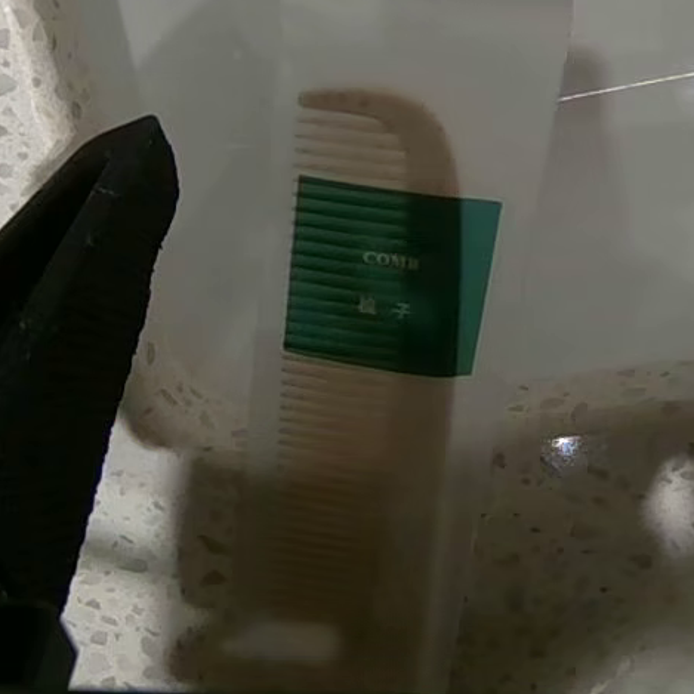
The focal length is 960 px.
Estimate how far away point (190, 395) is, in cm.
15.8
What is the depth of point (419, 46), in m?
0.13
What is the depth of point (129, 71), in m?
0.15
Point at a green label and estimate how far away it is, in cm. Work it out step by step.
Position in the image: (389, 265)
Edge pixels: (290, 266), (485, 292)
Size in the image = √((485 - 290)² + (292 - 266)²) = 197 px
True size ≈ 2.9 cm
Distance = focal length × true size / size in the image = 960 × 2.9 / 197 = 14.1 cm
